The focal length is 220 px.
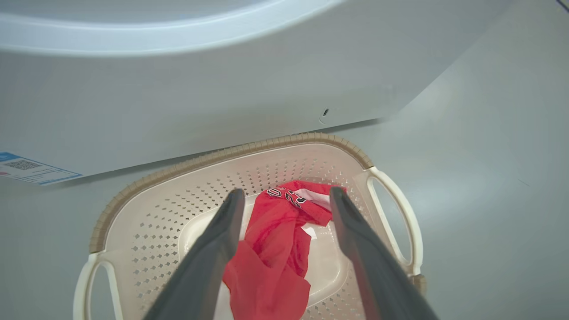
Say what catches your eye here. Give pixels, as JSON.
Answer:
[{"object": "garment", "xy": [271, 258]}, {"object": "blue sticker", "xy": [26, 168]}]

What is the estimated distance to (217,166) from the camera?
0.760 ft
